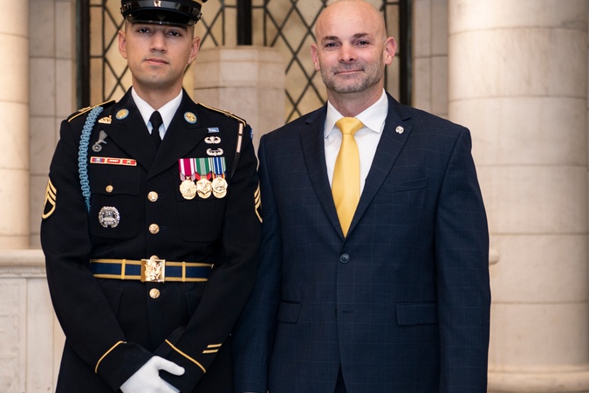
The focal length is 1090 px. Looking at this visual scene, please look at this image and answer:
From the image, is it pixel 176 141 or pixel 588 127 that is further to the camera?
pixel 588 127

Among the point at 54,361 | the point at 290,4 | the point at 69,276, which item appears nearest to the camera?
the point at 69,276

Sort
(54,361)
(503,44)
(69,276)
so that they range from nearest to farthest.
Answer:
1. (69,276)
2. (54,361)
3. (503,44)

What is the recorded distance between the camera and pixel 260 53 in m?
7.44

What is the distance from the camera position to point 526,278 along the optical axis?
702 cm

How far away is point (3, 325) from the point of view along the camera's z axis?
5313mm

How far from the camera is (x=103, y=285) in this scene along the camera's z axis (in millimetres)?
3004

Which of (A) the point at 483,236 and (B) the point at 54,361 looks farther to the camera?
(B) the point at 54,361

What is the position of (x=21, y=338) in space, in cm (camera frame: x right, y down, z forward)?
(-135, 70, 533)

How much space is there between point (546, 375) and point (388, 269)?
14.1ft

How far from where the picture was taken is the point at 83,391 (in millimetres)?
2996

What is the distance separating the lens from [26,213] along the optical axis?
7158 mm

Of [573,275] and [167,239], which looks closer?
[167,239]

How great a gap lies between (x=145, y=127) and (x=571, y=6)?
184 inches

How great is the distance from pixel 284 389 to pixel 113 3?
588cm

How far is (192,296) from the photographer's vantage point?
3.02m

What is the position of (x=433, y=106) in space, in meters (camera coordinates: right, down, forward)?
(1.03, -0.66, 8.11)

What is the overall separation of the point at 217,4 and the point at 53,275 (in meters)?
5.84

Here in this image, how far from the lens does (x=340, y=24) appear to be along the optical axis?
307cm

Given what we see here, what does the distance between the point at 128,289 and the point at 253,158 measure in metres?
0.54

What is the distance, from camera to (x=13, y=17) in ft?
23.2

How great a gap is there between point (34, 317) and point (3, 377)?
0.33 metres

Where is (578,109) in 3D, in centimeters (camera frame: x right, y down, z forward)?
(185, -56, 715)
